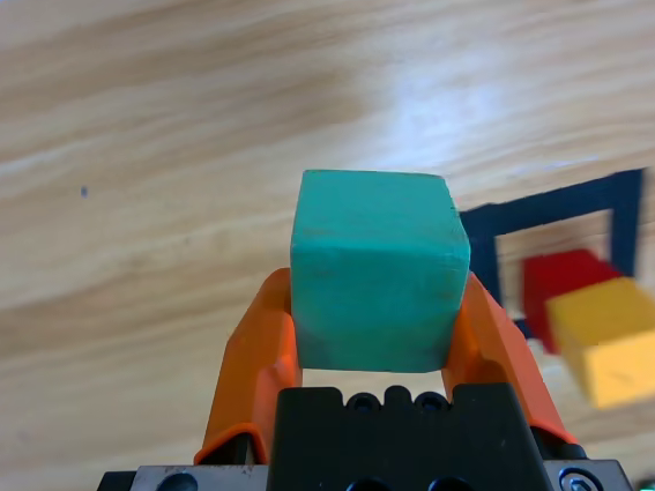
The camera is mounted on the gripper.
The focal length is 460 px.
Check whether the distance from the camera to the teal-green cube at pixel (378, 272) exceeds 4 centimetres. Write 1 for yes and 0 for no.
1
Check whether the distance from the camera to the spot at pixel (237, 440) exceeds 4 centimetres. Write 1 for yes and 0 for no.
1
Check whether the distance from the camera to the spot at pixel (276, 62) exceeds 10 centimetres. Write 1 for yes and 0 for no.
1
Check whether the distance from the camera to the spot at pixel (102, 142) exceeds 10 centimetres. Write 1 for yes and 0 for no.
1
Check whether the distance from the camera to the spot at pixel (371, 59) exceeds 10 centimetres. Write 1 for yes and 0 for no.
1
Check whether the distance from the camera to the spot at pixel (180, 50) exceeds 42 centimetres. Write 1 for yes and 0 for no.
0
